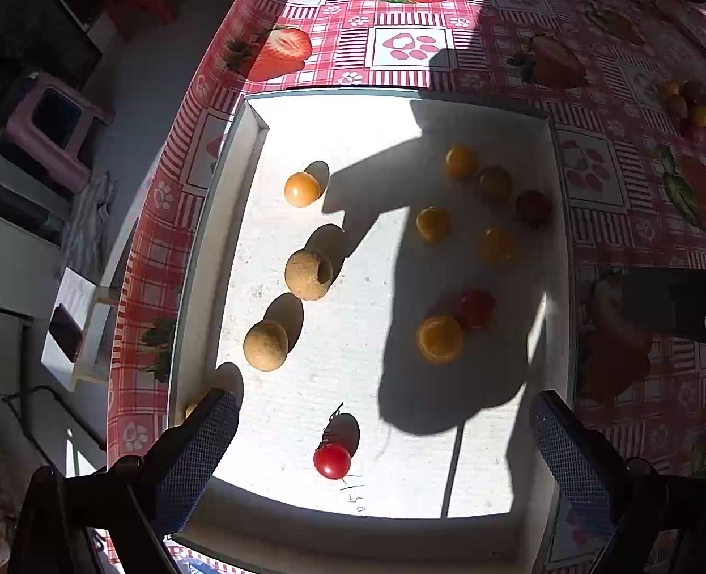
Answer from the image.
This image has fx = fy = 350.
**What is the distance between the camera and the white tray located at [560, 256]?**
16.9cm

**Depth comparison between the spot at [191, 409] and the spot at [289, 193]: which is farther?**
The spot at [289, 193]

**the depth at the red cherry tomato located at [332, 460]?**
16.3cm

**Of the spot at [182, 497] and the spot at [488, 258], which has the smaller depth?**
The spot at [182, 497]

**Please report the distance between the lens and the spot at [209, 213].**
19.4cm

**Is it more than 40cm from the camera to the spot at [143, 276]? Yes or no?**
No

